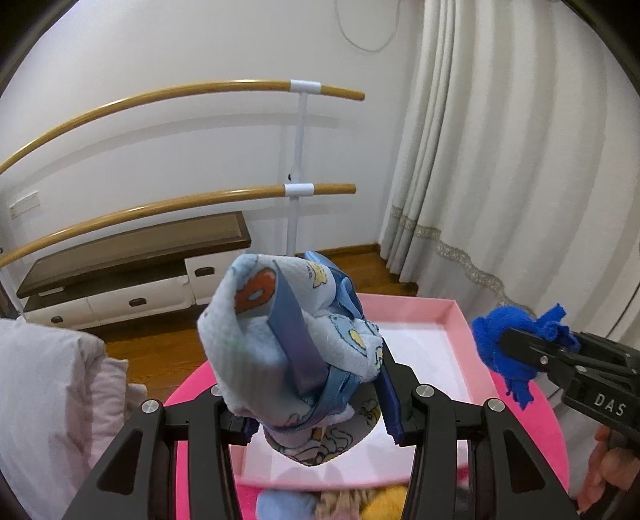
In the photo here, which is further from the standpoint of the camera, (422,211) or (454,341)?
(422,211)

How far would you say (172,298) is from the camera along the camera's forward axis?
1205 millimetres

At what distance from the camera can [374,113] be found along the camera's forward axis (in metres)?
1.345

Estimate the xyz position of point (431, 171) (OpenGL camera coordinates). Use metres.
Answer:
(0.658, 0.640, -1.269)

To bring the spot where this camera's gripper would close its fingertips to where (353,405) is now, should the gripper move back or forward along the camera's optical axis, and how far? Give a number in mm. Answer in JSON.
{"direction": "back", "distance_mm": 40}

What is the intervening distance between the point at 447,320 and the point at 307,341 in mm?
410

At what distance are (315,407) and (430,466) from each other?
39 millimetres

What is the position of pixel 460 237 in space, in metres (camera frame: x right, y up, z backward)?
(0.788, 0.237, -1.226)

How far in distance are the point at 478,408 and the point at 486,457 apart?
23 mm

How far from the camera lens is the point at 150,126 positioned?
2.904 feet

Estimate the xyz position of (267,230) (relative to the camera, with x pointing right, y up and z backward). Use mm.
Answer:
(-340, 318, -1588)

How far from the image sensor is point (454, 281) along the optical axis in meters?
1.316

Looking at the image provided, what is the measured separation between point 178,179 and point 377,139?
4.260 ft

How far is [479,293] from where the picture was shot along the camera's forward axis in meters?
1.143

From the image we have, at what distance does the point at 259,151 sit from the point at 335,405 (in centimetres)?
145.7

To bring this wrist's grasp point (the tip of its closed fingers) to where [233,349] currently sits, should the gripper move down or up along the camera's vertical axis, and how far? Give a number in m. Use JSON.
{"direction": "up", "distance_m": 0.019}

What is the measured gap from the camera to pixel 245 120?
1109mm

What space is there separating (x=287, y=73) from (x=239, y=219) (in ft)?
2.892

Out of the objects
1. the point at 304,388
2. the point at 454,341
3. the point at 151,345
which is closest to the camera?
the point at 304,388

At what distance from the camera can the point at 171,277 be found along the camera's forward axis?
112.5 cm

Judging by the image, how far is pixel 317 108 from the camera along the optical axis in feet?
3.975

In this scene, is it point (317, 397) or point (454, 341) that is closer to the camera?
point (317, 397)

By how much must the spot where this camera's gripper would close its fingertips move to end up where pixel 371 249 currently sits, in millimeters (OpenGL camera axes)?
(428, 282, -1890)

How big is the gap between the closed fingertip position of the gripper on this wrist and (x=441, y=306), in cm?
34.6

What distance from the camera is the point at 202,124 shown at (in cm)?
102.0

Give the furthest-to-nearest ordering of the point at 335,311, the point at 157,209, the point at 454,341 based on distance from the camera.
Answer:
the point at 157,209 → the point at 454,341 → the point at 335,311

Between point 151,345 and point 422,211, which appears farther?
point 422,211
